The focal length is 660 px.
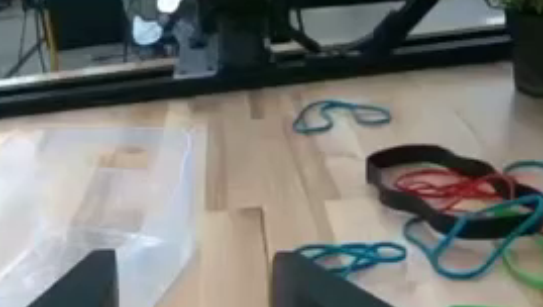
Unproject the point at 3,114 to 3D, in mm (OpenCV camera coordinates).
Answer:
(-225, -34, 520)

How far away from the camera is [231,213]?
37.5 centimetres

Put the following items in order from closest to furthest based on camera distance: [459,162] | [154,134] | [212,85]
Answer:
[459,162], [154,134], [212,85]

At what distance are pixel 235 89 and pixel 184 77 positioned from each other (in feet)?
0.140

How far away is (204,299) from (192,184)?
10.6 centimetres

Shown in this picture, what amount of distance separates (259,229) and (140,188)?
0.087 meters

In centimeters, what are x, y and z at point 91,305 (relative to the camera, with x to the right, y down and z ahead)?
(-2.3, 1.9, 8.0)

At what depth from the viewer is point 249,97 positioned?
0.503m

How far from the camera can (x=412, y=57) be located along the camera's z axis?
54.5 centimetres

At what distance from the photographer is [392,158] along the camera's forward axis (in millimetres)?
412

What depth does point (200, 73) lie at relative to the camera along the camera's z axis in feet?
1.802

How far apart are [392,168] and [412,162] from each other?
0.050 ft

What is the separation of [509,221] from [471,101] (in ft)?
0.459

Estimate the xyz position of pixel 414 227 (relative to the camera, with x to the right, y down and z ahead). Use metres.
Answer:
(0.071, 0.038, 0.354)

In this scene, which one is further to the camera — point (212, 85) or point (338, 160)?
point (212, 85)

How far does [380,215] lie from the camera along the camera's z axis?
0.366 metres

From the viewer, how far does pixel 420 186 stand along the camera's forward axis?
0.388m

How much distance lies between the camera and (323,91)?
1.652 ft

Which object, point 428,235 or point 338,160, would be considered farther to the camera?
point 338,160

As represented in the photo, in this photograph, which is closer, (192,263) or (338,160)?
(192,263)

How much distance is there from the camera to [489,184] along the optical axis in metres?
0.383

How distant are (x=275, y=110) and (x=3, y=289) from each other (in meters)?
0.238

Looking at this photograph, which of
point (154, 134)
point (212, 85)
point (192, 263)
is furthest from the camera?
point (212, 85)
